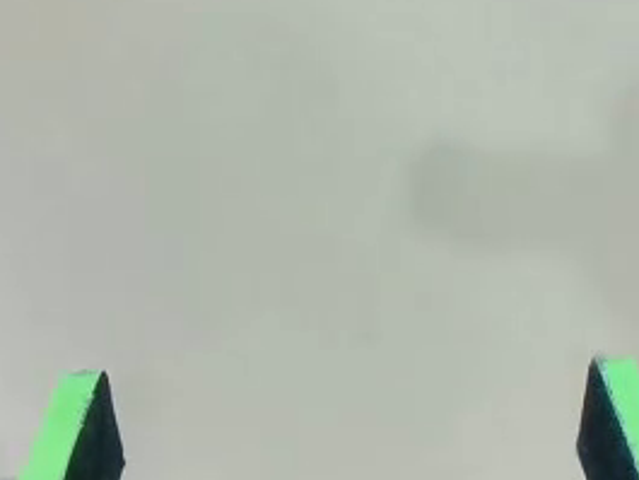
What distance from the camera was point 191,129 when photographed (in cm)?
37.8

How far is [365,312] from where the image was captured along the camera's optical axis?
373 millimetres

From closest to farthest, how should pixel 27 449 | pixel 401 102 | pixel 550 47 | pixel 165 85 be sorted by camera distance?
pixel 550 47 < pixel 401 102 < pixel 165 85 < pixel 27 449

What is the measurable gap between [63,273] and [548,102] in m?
0.239

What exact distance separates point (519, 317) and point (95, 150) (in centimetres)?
20.3

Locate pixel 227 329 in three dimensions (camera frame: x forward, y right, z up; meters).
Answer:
(0.394, -0.041, -0.041)

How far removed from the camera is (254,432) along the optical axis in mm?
401

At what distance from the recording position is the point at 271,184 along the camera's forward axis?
1.223ft

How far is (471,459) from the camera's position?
0.374 meters

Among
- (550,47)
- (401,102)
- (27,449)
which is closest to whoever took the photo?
(550,47)

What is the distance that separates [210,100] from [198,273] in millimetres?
78

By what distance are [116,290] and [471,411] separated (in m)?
0.171

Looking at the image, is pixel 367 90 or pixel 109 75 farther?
pixel 109 75

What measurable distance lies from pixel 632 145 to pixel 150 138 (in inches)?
8.15

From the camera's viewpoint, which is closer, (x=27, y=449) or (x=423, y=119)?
(x=423, y=119)

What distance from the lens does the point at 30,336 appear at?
0.427m

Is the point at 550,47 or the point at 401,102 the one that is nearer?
the point at 550,47

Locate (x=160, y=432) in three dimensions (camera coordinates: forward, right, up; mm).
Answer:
(416, -77, -95)

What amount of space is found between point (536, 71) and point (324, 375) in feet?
0.523

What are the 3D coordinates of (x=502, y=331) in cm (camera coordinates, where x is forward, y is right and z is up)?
(35.8, 7.6, -3.9)

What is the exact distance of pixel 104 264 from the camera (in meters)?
0.405

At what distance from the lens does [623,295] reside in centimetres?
34.1

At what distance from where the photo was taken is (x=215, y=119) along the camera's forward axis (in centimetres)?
37.4
